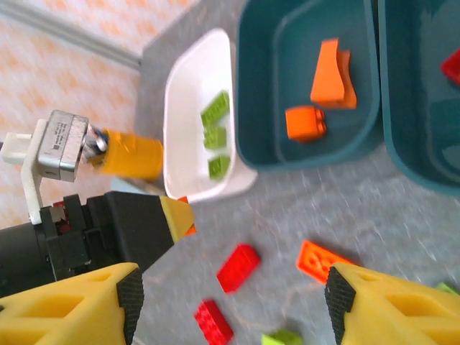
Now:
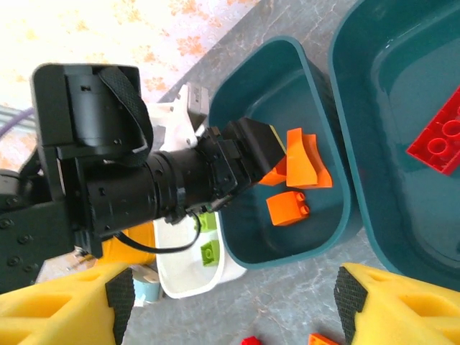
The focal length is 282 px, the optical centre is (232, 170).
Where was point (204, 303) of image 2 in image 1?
[203, 216]
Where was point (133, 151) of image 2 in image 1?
moved
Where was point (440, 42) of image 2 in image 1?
out of view
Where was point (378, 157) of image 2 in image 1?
[408, 74]
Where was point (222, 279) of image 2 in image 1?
[228, 185]
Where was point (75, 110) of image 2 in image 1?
moved
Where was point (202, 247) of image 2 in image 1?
[209, 160]
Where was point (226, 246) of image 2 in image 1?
[237, 152]
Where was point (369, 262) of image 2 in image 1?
[375, 180]
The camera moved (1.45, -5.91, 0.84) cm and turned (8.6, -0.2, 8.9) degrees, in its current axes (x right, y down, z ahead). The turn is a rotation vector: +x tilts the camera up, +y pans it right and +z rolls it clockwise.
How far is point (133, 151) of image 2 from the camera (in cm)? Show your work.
Same point in image 1: it moved, so can't triangulate
Depth ≈ 19.9 cm
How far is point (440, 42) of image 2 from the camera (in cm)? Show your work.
Same point in image 1: out of view, so can't triangulate
Depth ≈ 24.6 cm
